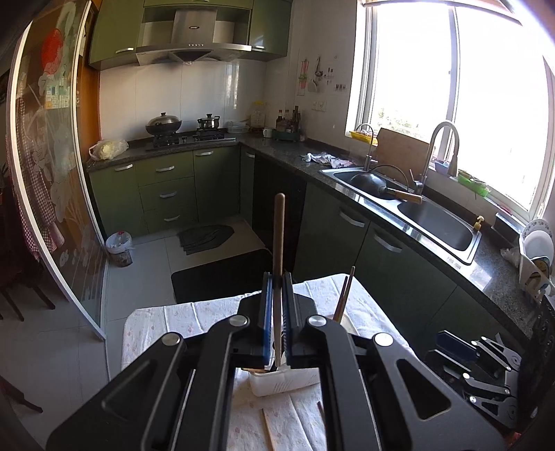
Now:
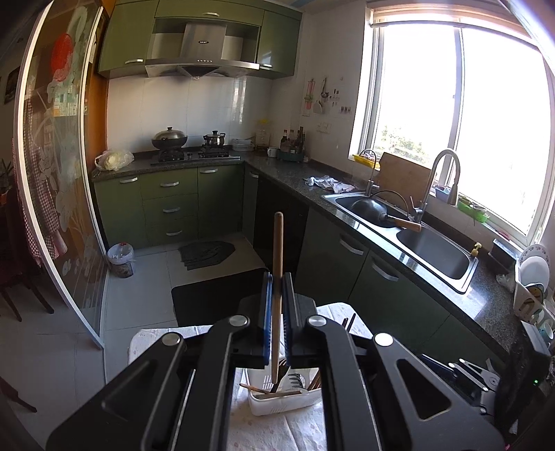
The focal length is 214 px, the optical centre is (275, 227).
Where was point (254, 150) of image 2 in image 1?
[250, 132]
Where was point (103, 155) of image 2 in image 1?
[98, 145]
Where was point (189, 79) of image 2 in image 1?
[181, 65]
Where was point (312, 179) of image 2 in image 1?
[309, 156]
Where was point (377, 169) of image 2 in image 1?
[375, 144]
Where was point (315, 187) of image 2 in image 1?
[312, 163]
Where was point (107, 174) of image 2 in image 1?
[101, 163]
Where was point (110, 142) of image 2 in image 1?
[104, 132]
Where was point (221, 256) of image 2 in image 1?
[220, 239]
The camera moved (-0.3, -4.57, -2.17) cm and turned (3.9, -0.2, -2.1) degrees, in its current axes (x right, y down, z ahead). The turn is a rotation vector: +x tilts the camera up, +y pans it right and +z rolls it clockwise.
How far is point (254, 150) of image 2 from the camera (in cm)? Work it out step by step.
Match in image 1: (250, 132)
Lens distortion: too large to triangulate
Depth ~ 217.3 cm
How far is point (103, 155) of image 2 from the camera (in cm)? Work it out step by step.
Match in image 1: (98, 145)
Lens distortion: too large to triangulate
Depth ~ 118.7 cm
